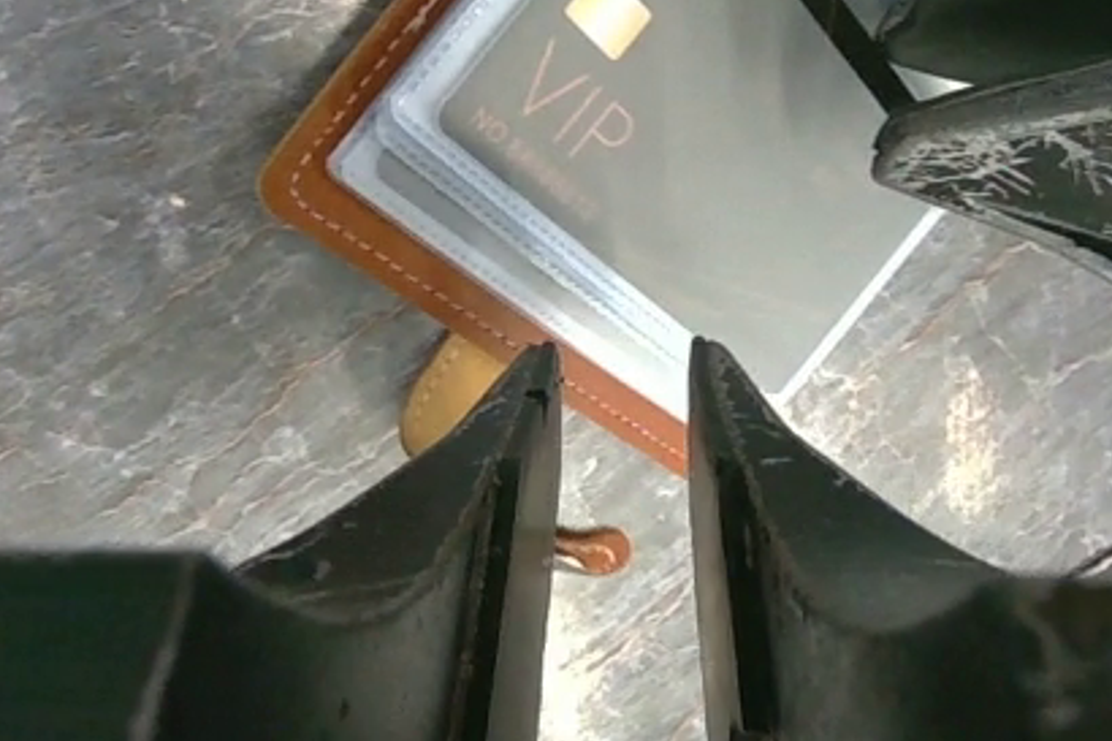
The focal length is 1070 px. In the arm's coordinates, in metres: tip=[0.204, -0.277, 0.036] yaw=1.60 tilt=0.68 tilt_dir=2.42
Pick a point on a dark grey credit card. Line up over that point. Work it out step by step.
Dark grey credit card: at (668, 101)
Where the gripper would land: (564, 324)
Error right in the image ≈ 0.016 m
Error up in the image ≈ 0.034 m
Image right, in the arm's axes = (cos(yaw), sin(yaw)) = (cos(1.60), sin(1.60)) = (-0.029, 1.000)
Image up, in the arm's axes = (-sin(yaw), cos(yaw)) = (-1.000, -0.029)
Move = error right · image right + error up · image up = 0.016 · (-0.029, 1.000) + 0.034 · (-1.000, -0.029) = (-0.034, 0.015) m
Target = tip + move = (0.204, -0.277) + (-0.034, 0.015) = (0.170, -0.262) m
Distance to move = √((-0.034)² + 0.015²) = 0.037 m
Lined up before the move (within 0.02 m)? 0.037 ≥ 0.02, so no
